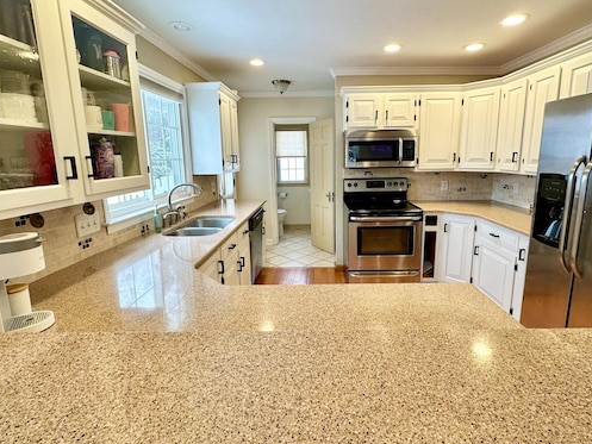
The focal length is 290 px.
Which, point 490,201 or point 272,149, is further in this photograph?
point 272,149

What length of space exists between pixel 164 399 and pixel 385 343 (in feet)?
1.40

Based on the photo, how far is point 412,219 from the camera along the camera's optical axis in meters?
2.89

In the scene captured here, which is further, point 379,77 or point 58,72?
point 379,77

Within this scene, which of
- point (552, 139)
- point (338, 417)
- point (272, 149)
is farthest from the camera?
point (272, 149)

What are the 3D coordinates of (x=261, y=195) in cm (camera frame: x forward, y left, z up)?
(484, 54, 44)

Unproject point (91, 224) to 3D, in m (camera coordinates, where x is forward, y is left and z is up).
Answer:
(1.76, 1.15, -0.01)

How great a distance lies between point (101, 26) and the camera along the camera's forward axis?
1405 millimetres

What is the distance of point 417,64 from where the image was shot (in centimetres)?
307

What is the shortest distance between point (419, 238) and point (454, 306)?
6.58 feet

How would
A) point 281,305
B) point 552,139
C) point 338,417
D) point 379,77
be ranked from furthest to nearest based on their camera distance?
point 379,77, point 552,139, point 281,305, point 338,417

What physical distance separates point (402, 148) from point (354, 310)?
247cm

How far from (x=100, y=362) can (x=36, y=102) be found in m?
1.10

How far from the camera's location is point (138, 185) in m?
1.72

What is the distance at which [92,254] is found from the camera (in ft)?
5.85

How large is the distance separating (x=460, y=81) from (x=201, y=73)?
2984 millimetres

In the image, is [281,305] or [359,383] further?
[281,305]

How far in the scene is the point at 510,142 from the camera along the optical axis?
8.41 feet

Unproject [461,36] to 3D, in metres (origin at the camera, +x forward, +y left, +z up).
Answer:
(2.29, -1.40, 1.56)

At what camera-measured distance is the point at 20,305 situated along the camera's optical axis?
1100 mm

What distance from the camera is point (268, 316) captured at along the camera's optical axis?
1.06 meters

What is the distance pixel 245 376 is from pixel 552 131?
7.00ft

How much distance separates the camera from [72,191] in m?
1.27
